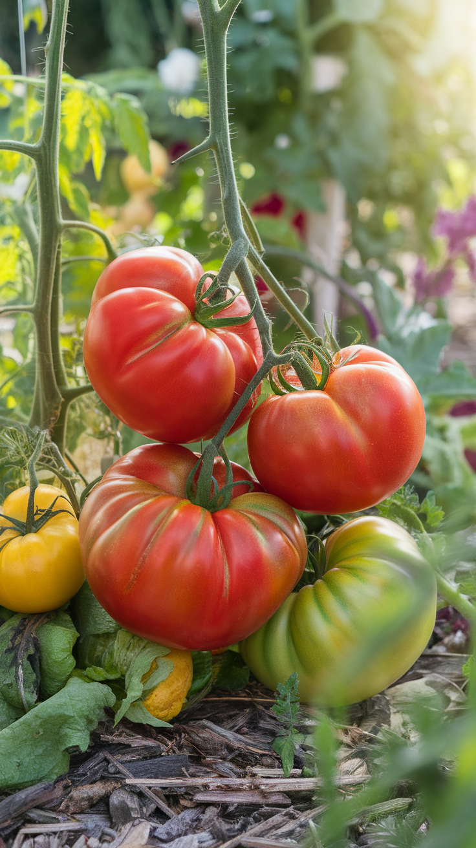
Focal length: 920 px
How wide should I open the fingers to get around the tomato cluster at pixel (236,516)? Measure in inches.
Just about 6.7 inches.

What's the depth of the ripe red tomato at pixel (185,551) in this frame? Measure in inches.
15.4 inches, roughly.

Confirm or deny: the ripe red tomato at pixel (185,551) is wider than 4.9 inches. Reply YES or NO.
NO

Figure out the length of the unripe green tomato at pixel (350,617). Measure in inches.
I'd guess 3.7 inches.

